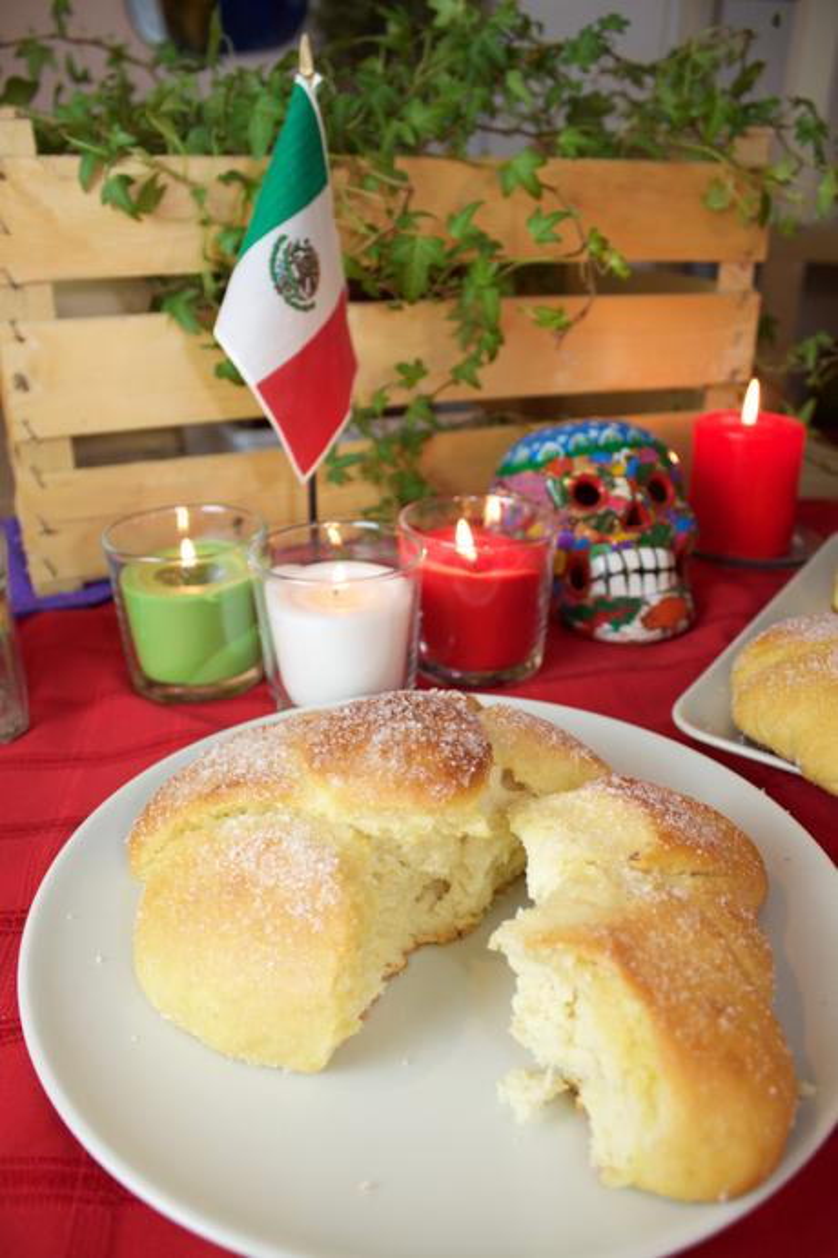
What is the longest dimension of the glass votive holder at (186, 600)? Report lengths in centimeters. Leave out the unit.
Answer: 8.3
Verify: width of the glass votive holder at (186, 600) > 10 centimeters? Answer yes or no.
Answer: no
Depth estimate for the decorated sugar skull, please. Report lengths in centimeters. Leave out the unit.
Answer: 68.5
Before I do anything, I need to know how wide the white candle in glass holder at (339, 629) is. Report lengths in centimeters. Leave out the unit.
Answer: 6.1
